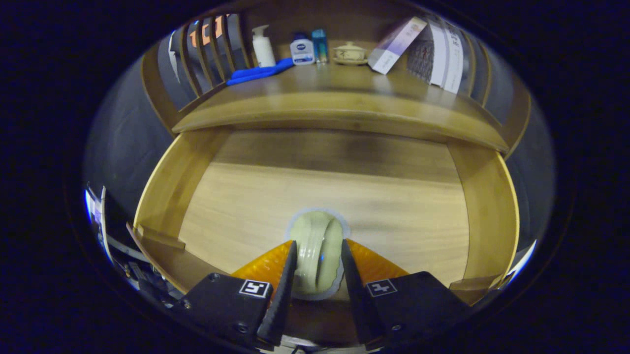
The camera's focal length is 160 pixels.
Input: Estimate the distance from the camera to pixel column 283, row 218. (Unit: m)
Output: Its depth is about 0.200 m.
Input: Range to the saucer at column 350, row 62, in m?
Output: Roughly 0.262 m from the viewpoint.
Input: Depth estimate for the blue cloth at column 258, row 73, please. (Unit: m)
Output: It's about 0.257 m away.
